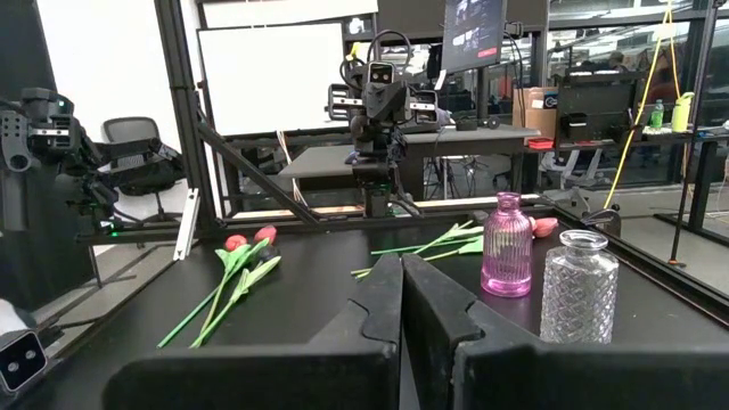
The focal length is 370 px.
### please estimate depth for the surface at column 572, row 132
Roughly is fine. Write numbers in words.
two hundred sixteen centimetres

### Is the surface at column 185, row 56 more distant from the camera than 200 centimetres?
no

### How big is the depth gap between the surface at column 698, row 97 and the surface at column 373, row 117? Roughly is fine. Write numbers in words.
one hundred eighty-three centimetres

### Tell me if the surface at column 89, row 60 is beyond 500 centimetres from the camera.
no

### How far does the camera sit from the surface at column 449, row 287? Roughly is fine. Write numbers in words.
eight centimetres

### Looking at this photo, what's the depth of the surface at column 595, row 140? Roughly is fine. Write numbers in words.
two hundred nineteen centimetres

